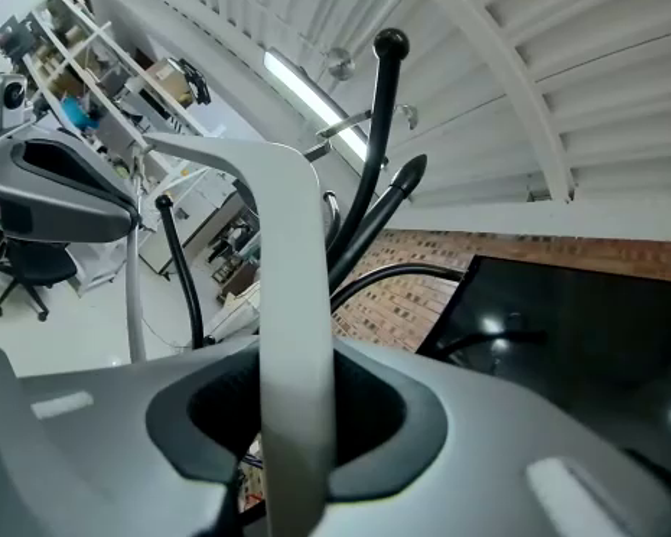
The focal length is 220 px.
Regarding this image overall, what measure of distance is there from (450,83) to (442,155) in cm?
58.0

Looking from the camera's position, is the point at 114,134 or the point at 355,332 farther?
the point at 114,134

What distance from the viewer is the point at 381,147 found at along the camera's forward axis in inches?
5.72

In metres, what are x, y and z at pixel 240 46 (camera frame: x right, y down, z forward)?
(-0.894, -2.210, 1.372)

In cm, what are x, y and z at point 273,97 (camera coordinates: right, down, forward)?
(-63.8, -186.6, 187.2)

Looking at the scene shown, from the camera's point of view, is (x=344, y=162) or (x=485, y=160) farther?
(x=344, y=162)

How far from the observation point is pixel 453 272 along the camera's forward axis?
246mm

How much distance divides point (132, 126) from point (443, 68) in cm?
228.8

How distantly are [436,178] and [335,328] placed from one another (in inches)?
58.66

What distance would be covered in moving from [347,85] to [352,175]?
106.2 cm

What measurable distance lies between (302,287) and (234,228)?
5.12m

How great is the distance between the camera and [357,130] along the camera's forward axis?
4.093 feet

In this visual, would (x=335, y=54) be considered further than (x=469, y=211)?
No

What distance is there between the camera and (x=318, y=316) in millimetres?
88

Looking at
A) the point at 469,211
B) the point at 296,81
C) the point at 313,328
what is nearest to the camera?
the point at 313,328

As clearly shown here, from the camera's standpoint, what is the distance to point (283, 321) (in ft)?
0.28

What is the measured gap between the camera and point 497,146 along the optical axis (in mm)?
1098

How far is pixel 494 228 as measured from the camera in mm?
1193

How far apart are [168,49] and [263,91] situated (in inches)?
64.05

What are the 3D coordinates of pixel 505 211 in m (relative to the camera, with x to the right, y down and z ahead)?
(1.079, -0.314, 1.190)

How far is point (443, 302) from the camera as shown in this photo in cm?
117.9

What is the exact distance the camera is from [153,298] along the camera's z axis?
2169 mm

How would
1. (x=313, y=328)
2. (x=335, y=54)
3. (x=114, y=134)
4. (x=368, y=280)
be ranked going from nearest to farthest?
(x=313, y=328), (x=368, y=280), (x=335, y=54), (x=114, y=134)
